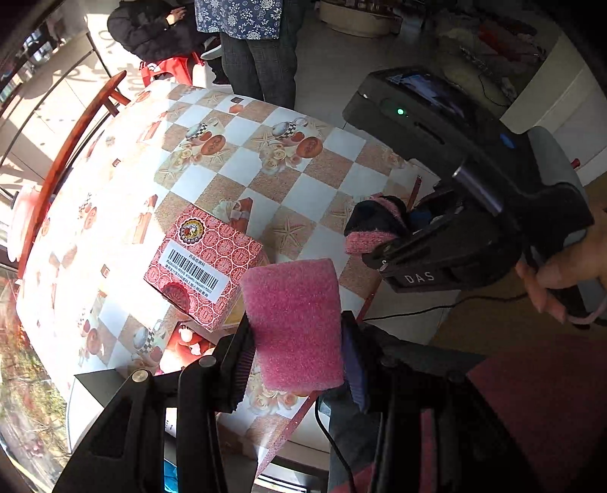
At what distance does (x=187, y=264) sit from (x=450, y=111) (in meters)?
0.185

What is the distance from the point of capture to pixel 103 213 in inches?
13.12

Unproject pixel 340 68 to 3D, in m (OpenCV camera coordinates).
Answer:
(0.298, -1.334, 1.215)

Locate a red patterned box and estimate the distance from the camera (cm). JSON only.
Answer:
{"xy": [203, 266], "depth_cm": 16.4}

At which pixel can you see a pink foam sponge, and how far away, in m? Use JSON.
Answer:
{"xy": [293, 322], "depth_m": 0.102}

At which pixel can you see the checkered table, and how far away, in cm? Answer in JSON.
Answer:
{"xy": [243, 167], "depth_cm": 35.7}

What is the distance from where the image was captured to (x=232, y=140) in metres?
0.372

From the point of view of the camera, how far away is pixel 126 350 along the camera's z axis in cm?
27.7

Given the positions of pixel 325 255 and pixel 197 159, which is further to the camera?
pixel 197 159

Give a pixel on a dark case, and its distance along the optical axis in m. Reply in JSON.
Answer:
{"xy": [437, 110], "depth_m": 0.061}

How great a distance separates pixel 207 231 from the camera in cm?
17.2

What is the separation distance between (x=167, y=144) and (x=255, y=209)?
25.2 centimetres

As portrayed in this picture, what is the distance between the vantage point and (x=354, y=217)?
0.632 feet

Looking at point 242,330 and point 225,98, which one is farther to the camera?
point 225,98

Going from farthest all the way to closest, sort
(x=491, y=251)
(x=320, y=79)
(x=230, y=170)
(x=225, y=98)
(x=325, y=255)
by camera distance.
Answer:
(x=320, y=79), (x=225, y=98), (x=230, y=170), (x=325, y=255), (x=491, y=251)

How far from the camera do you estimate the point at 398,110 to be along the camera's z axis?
0.071 metres

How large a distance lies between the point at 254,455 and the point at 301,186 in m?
0.418

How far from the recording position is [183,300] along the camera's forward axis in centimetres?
15.8

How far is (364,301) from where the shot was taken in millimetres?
304

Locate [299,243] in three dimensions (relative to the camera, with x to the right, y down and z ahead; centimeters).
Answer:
(0.2, -2.1, 32.6)

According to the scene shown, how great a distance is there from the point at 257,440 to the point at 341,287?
0.254 metres
